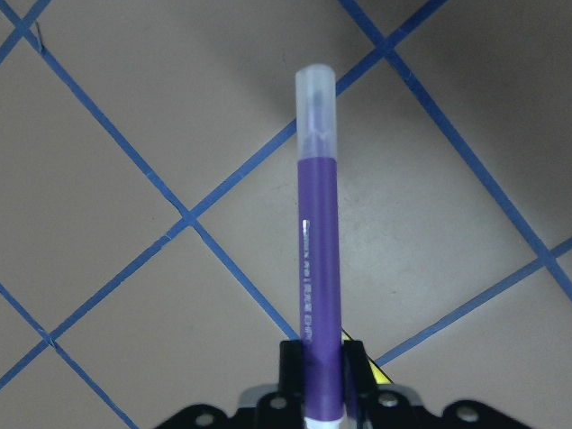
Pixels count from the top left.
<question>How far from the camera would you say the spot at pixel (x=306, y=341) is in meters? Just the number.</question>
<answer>0.148</answer>
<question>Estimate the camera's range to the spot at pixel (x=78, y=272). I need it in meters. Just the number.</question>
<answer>0.457</answer>
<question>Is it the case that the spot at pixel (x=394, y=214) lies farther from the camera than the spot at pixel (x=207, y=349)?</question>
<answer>No</answer>
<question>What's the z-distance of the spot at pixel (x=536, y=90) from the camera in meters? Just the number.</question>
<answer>0.344</answer>
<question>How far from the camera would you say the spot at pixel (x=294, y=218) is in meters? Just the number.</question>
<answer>0.404</answer>
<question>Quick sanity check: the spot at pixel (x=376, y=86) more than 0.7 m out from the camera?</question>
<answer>No</answer>
